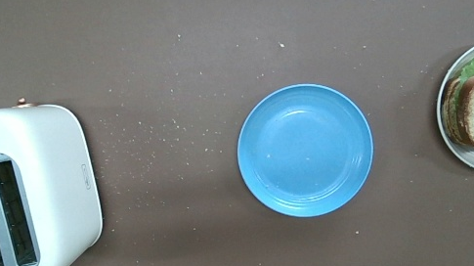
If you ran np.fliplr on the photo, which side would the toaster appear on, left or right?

right

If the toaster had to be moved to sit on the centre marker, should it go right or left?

right

